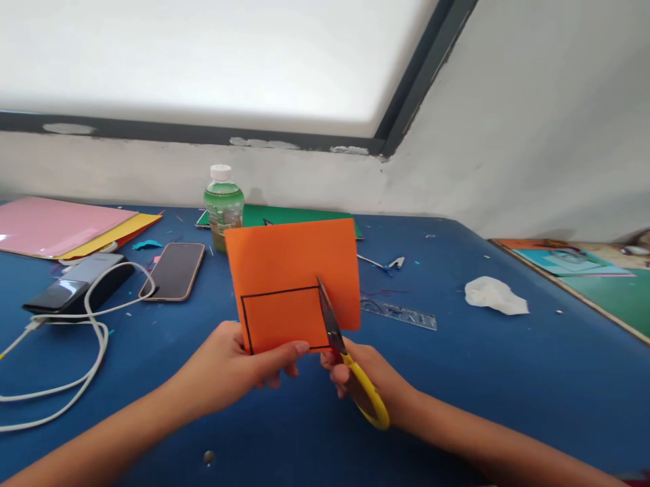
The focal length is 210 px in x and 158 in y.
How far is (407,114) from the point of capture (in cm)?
51.0

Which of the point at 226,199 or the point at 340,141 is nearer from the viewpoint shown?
the point at 226,199

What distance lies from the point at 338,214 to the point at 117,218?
573 mm

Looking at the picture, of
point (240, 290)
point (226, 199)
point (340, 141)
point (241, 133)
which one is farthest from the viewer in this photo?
point (340, 141)

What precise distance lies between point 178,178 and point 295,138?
31.1 centimetres

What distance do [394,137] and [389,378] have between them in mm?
602

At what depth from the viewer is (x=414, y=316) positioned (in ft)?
1.319

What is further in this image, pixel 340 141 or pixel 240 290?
pixel 340 141

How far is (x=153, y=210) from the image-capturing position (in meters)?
0.484

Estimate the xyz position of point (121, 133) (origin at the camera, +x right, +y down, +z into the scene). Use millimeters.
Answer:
(-436, -319, 381)

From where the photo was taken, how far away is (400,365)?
1.067 feet

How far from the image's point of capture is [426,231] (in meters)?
0.675

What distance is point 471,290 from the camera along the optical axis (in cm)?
48.4

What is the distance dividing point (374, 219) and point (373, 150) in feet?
0.797

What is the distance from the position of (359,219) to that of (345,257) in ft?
1.650

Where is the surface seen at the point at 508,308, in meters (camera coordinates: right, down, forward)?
(0.321, 0.155, 0.469)

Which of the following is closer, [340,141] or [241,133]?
[241,133]

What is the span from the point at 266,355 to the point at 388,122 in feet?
2.088

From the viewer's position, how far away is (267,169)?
1.732 ft

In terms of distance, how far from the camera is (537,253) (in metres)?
1.025

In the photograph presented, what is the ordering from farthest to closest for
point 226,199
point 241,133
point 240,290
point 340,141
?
point 340,141
point 241,133
point 226,199
point 240,290

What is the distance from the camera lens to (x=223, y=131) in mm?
434

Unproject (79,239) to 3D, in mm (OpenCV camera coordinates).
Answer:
(-492, -11, 333)
